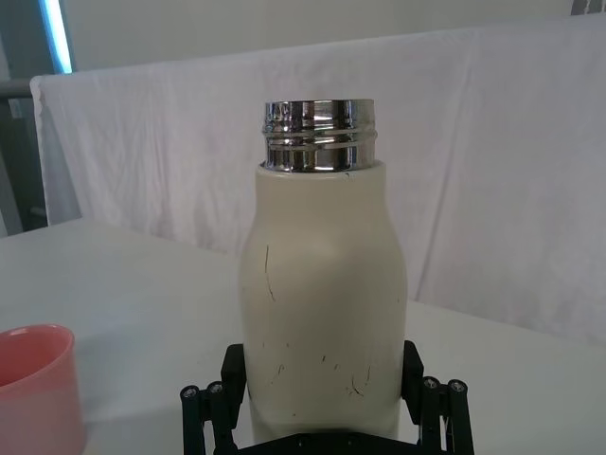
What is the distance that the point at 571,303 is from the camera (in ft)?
1.346

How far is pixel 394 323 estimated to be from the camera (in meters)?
0.136

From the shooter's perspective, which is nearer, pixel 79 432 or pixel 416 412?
pixel 416 412

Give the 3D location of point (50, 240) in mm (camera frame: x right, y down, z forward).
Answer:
(-492, 13, 709)

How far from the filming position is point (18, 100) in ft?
3.413

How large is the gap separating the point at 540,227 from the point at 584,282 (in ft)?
0.244

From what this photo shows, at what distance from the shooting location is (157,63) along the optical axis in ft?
2.162

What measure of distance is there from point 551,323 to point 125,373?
1.489ft

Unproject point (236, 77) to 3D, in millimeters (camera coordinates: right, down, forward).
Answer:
(-109, -239, 569)

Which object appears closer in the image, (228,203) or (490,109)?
(490,109)

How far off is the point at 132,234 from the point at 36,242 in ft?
0.560

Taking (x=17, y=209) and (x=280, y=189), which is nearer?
(x=280, y=189)

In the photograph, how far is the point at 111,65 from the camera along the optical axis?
3.391 feet

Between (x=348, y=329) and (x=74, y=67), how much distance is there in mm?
1340

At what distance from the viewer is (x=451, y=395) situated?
141 mm

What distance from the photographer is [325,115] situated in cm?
11.4

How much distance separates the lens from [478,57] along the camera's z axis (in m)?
0.392

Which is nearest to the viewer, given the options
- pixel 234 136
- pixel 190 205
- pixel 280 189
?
pixel 280 189

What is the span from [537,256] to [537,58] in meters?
0.208

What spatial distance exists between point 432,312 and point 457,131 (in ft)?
0.683

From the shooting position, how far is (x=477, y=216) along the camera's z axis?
1.429 feet

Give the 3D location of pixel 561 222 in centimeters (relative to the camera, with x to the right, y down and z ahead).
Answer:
(27.1, -1.2, 39.5)

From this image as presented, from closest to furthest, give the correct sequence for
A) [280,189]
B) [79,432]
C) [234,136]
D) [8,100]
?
[280,189] → [79,432] → [234,136] → [8,100]
